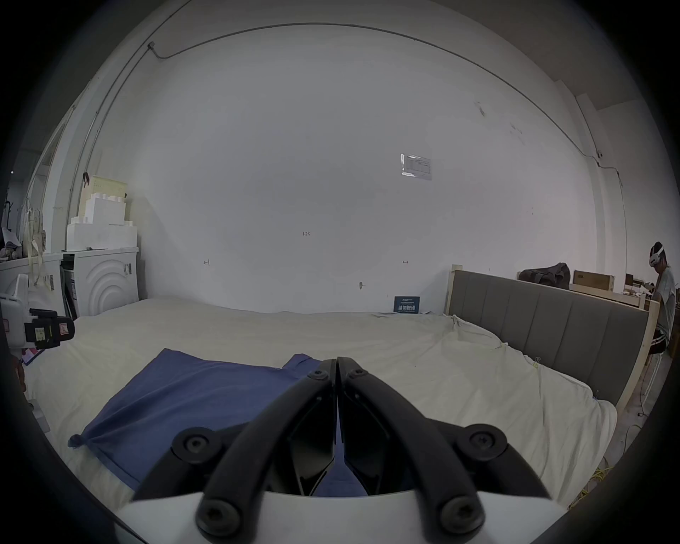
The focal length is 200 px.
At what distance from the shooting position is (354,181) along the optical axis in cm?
112.7

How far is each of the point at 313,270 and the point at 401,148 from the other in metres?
0.978

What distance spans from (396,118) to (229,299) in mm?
1633

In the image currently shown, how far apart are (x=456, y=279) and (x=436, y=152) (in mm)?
887

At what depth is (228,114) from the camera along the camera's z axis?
0.978 meters

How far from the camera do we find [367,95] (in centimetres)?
105.3

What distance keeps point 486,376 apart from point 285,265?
1.097 metres

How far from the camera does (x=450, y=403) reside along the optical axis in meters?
0.402

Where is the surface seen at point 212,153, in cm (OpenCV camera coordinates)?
(-84.4, -78.6, 100.9)

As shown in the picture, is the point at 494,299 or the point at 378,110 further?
the point at 378,110

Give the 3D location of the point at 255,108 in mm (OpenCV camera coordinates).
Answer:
(-575, -1122, 995)

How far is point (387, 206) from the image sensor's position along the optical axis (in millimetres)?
1162

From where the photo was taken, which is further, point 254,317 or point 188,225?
point 188,225

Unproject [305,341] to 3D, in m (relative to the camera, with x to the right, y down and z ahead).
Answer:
(-0.136, 0.271, 0.753)

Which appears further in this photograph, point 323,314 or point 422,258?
point 422,258

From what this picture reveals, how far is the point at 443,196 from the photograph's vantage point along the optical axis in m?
1.185

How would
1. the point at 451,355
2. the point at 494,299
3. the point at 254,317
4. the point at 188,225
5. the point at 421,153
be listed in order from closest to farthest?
the point at 451,355, the point at 494,299, the point at 254,317, the point at 188,225, the point at 421,153

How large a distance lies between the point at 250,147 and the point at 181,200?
1.929ft

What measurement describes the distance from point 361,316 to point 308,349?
48.7 centimetres

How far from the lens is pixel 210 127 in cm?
97.6

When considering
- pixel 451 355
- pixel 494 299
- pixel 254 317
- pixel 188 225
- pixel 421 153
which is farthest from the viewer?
pixel 421 153

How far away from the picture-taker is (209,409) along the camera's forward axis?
0.321m

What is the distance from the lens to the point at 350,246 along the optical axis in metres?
1.169
